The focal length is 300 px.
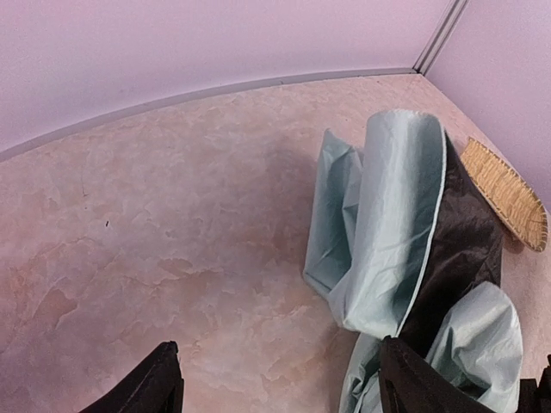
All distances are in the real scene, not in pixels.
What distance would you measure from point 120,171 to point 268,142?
17.1 centimetres

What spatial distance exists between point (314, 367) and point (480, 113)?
0.700 metres

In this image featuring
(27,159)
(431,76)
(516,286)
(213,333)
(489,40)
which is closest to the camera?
(213,333)

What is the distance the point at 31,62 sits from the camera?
0.224 metres

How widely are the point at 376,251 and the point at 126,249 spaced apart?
201 millimetres

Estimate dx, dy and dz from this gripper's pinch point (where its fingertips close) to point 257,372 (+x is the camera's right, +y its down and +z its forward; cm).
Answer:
(-1.5, 7.7, 11.6)

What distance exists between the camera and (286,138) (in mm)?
365

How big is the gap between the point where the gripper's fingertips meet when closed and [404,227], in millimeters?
105

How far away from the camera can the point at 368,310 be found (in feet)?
0.518

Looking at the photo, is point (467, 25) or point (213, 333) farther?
point (467, 25)

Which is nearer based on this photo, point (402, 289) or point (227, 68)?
point (402, 289)

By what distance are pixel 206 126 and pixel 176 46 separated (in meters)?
0.112

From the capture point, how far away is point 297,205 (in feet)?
1.019

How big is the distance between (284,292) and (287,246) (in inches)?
1.81

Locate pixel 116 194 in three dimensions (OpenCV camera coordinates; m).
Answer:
(-0.154, -0.013, 0.267)

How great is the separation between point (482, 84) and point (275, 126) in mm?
562

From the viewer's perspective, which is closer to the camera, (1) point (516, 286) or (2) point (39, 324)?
(2) point (39, 324)

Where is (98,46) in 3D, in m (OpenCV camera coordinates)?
(-0.198, -0.179, 0.265)

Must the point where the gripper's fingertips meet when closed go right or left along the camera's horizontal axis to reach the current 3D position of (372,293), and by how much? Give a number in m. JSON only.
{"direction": "right", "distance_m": 0.052}

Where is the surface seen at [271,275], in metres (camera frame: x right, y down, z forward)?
(-0.004, 0.060, 0.260)

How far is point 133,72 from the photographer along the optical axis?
12.63 inches

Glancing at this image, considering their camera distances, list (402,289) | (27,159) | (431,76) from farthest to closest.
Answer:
(431,76) > (27,159) > (402,289)

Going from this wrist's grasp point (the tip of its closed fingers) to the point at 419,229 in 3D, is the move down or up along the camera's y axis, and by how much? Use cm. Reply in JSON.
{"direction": "up", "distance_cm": 3.8}

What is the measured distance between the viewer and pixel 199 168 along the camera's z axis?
1.007 feet

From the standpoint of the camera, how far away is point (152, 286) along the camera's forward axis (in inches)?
8.98

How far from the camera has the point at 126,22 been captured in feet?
0.867

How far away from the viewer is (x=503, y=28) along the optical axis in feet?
1.524
